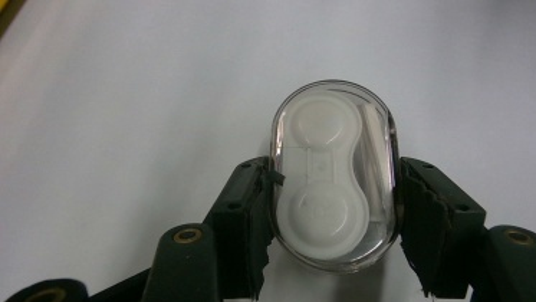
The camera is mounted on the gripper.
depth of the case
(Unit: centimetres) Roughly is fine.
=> 8
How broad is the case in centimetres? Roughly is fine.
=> 3
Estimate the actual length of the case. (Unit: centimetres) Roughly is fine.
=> 5
